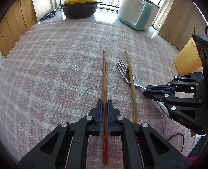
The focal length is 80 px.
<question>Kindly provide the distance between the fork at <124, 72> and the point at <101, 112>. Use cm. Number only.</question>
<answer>9.6</answer>
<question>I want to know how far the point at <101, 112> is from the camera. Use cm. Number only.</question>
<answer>9.2</answer>
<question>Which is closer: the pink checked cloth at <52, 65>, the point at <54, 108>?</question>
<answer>point at <54, 108></answer>
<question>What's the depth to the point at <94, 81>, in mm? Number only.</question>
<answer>142</answer>
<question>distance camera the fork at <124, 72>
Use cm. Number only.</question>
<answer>15.7</answer>
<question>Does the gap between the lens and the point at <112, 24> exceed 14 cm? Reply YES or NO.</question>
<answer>YES</answer>
